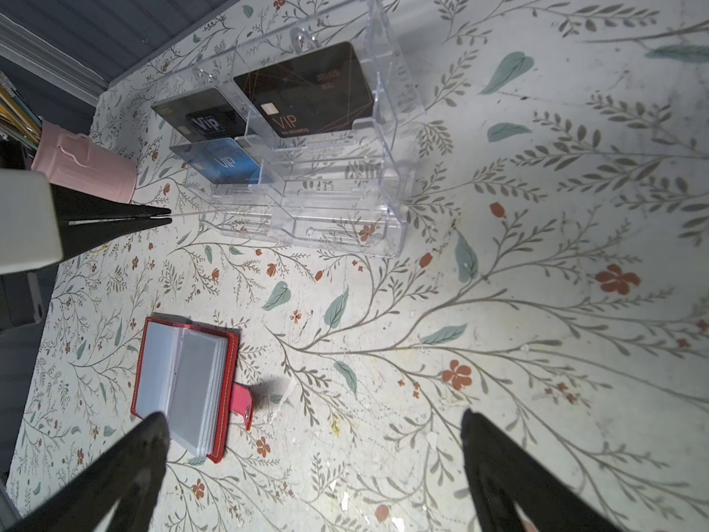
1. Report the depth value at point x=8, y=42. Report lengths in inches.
About 17.6 in.
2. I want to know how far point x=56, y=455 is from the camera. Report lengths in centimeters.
About 38.4 cm.
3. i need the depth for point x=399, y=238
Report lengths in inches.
About 8.6 in.
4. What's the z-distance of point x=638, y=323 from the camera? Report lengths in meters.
About 0.160 m.
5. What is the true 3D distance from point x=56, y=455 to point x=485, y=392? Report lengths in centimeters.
About 57.6 cm.
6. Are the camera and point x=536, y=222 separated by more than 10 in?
No.
